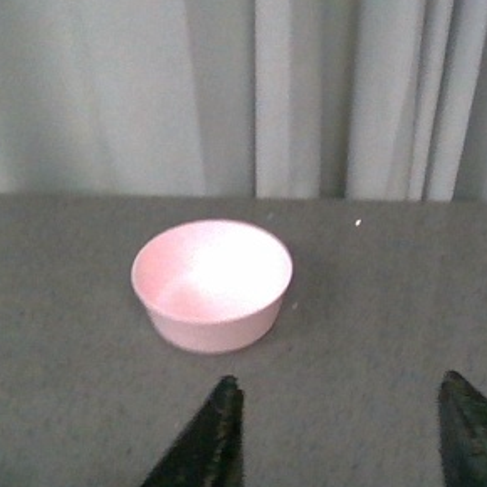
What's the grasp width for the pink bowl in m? 0.114 m.
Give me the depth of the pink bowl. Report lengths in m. 0.560 m.
